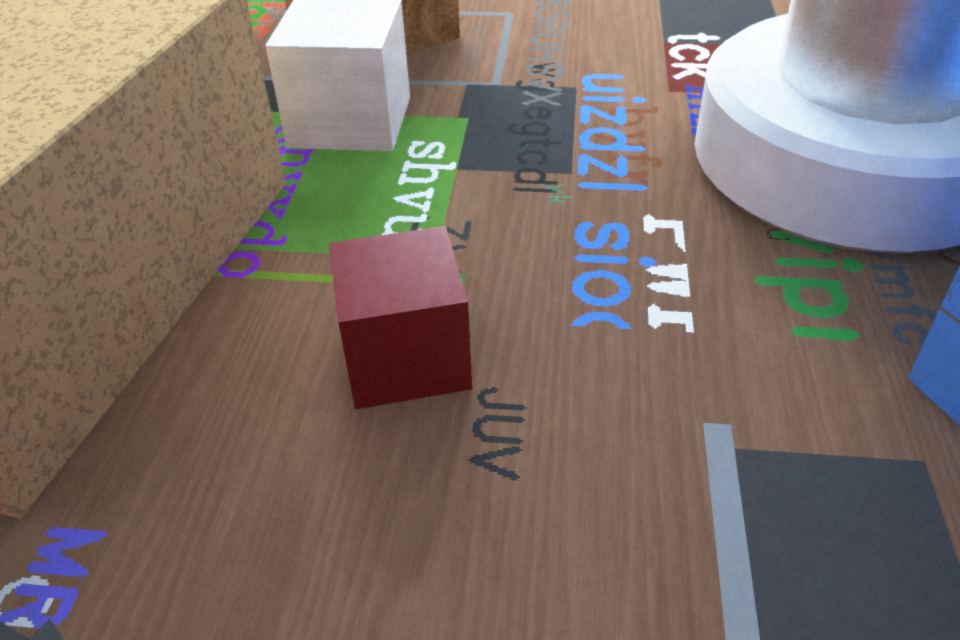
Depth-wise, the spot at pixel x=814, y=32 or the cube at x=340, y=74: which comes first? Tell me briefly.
The spot at pixel x=814, y=32 is nearer.
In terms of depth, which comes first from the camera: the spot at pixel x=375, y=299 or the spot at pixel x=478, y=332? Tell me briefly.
The spot at pixel x=375, y=299, I think.
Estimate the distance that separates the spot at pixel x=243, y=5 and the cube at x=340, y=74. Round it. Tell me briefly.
Straight line: 5 centimetres.
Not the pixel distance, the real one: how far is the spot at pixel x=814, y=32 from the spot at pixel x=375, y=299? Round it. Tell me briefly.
I get 16 centimetres.
